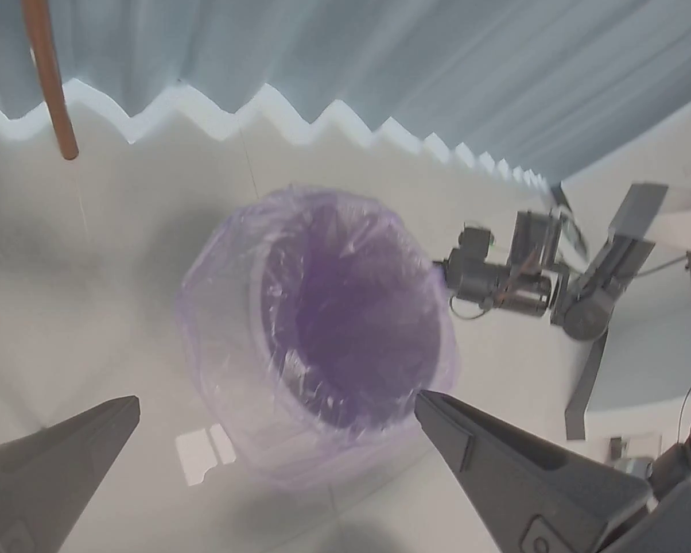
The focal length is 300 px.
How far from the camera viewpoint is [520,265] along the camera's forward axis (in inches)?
12.54

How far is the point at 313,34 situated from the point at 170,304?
1.735ft

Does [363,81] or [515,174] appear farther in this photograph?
[515,174]

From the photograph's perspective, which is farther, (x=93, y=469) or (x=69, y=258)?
(x=69, y=258)

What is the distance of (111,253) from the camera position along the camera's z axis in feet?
1.097

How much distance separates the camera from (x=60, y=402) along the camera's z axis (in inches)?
9.79

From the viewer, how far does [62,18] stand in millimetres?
197

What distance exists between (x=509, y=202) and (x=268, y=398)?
1.372 metres

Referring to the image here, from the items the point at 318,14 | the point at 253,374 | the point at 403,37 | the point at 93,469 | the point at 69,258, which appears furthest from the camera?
the point at 403,37

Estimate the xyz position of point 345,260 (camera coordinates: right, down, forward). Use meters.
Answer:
(0.000, -0.018, 0.346)

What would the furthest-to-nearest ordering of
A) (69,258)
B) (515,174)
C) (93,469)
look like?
(515,174)
(69,258)
(93,469)

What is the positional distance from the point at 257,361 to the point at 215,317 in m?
0.049

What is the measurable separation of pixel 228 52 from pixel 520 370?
3.691 feet

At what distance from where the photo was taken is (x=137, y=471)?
0.284 m

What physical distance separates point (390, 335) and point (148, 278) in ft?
1.099

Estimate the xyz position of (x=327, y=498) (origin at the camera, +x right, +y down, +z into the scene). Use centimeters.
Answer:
(-1.0, 35.5, 42.1)

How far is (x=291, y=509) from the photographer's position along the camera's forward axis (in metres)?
0.382

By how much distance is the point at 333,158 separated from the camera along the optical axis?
2.156 feet

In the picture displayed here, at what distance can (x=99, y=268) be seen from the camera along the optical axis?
0.320 m

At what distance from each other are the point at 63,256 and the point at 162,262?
0.146 meters

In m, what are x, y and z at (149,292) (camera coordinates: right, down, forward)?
(-0.271, 0.026, 0.358)

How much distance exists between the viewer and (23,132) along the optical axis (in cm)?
26.4

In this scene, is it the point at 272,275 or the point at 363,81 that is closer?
the point at 272,275
